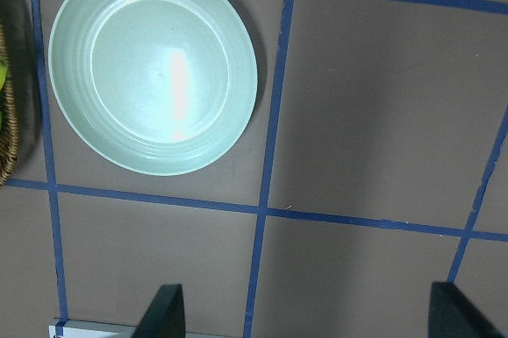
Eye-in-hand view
What's the lateral misalignment of the plate at (x=153, y=71) relative to the jaws? A rough figure will do.
Answer: 5 inches left.
remaining fingertip advance to the plate at (x=153, y=71)? A rough figure will do.
Answer: The plate at (x=153, y=71): 11 inches.
Which way, up or down in its own camera frame, should the end effector shift to point directly at the plate at (x=153, y=71)?
Answer: It has to go up to point at the plate at (x=153, y=71).
